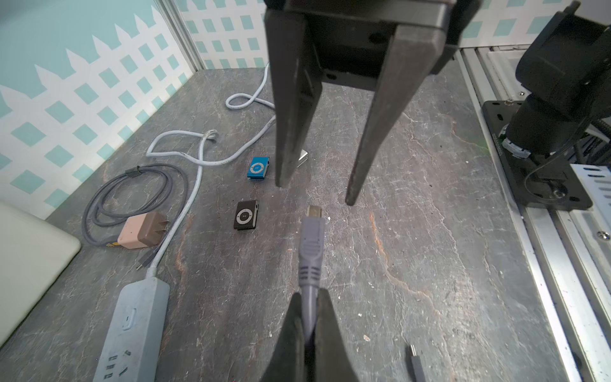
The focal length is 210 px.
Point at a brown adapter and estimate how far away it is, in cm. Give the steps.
Location: (143, 229)
Opposite edges: (139, 214), (144, 247)
Apparent size = √((144 - 139)² + (247 - 214)²) = 33 px
Actual size ≈ 4.5 cm
Depth = focal length · actual size / apparent size = 210 · 4.5 / 33 = 28.6 cm
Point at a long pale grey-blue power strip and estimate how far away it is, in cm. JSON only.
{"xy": [130, 350], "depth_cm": 20.7}
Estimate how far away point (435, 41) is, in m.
0.087
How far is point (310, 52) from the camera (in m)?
0.114
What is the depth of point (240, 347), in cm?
22.0
